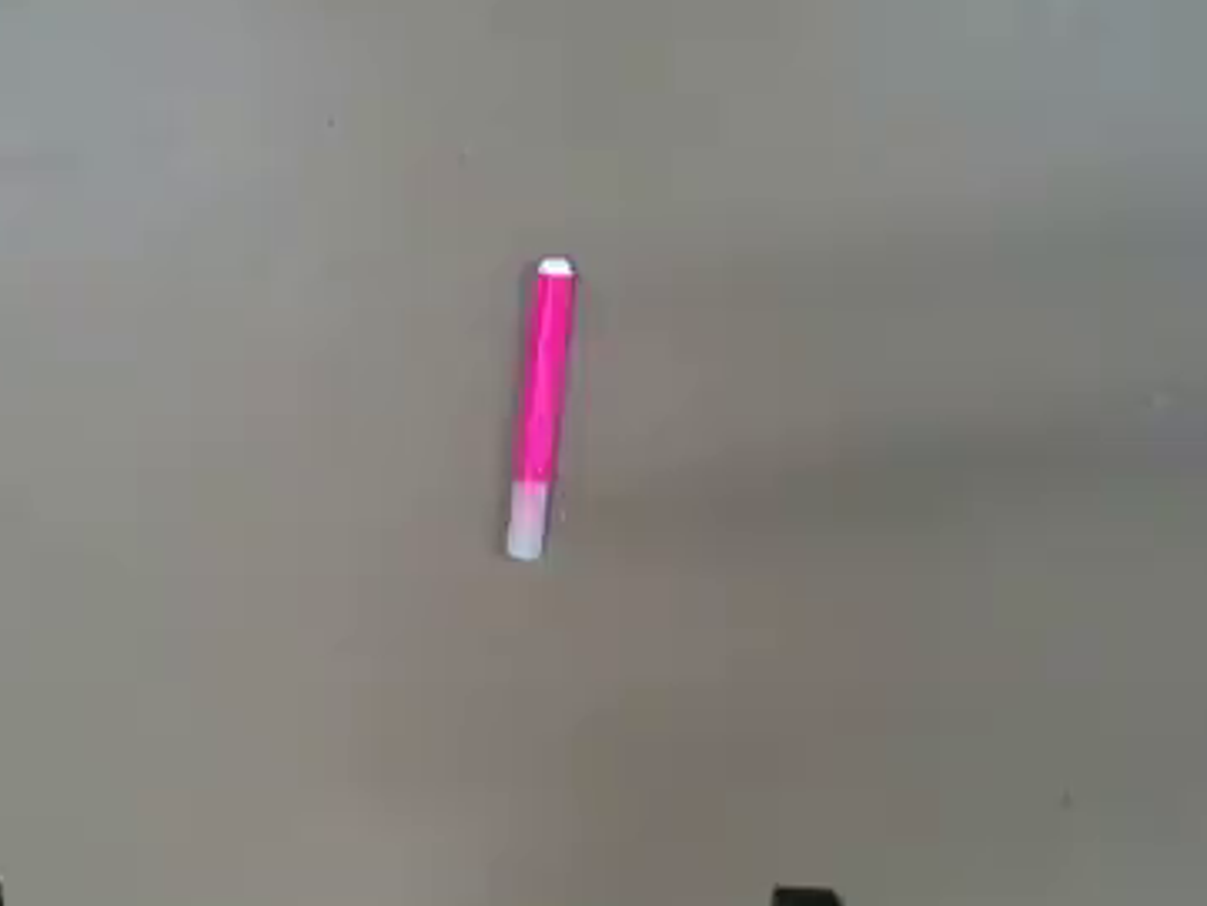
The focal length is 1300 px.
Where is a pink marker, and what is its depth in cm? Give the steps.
Location: (550, 319)
Endpoints: (523, 560), (558, 258)
Size in the image = √((558 - 523)² + (560 - 258)²) = 304 px
Real size ≈ 13.2 cm
Depth = focal length × real size / size in the image = 1300 × 13.2 / 304 = 56.4 cm
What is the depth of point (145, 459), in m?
0.577
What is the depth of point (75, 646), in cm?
59.7
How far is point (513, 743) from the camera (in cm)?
61.0
